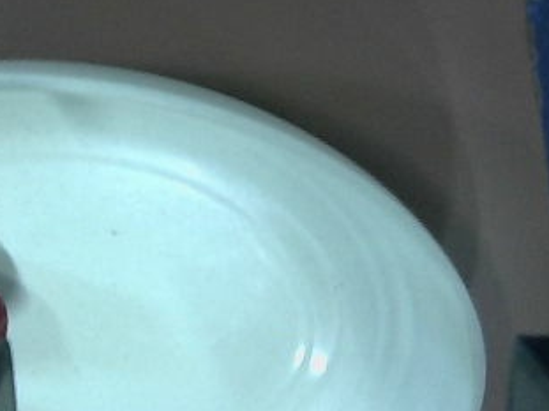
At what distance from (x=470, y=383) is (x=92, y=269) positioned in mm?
96

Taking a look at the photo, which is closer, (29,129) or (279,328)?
(29,129)

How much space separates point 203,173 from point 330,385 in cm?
8.5

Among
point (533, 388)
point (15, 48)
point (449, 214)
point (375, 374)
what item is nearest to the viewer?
point (533, 388)

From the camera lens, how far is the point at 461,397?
8.41 inches

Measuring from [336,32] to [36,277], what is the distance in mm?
98

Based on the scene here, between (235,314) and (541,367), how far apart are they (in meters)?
0.094

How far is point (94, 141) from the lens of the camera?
0.548 feet

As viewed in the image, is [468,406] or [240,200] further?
[468,406]

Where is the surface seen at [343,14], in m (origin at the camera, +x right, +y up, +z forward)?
(0.013, 0.037, 0.162)

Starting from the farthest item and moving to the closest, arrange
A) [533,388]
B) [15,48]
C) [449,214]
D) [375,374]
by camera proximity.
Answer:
[375,374] → [449,214] → [15,48] → [533,388]

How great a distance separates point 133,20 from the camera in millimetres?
160

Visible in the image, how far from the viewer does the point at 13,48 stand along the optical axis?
6.41 inches

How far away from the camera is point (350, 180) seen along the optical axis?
0.164m

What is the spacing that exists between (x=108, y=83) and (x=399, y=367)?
11.7 cm

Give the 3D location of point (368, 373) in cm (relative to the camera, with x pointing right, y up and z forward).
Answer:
(2.4, -4.4, 22.4)

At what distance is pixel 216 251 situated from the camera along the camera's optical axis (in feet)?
0.651

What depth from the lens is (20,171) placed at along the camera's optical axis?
6.98 inches

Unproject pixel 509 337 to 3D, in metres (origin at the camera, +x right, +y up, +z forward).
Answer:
(0.064, -0.036, 0.236)

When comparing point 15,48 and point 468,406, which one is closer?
point 15,48

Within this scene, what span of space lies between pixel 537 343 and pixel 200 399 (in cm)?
12.2

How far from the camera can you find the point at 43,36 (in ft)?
0.529

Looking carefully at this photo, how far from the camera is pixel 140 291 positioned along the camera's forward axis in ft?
0.686
